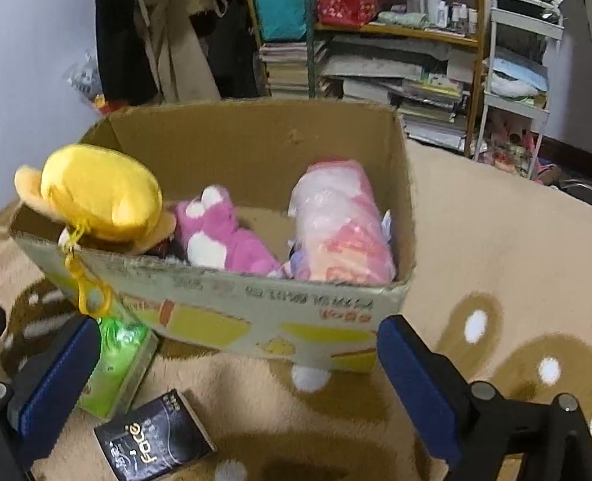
<question>Can you measure the pink plush at 223,234 to the spot at 233,393? I need it in inches.</question>
<answer>Approx. 4.3in.</answer>
<question>Is it the case that the white trolley at 516,71 is closer to the camera than the black pack at 153,437? Reply YES or NO.</question>
<answer>NO.</answer>
<question>What's the length of the vector from the green tissue pack at 116,364 to the cardboard box at 257,314? I need it in inches.</question>
<answer>Approx. 4.3in.</answer>
<question>Of the green tissue pack at 116,364 and the pink plush at 223,234, which has the smaller depth?</question>
<answer>The green tissue pack.</answer>
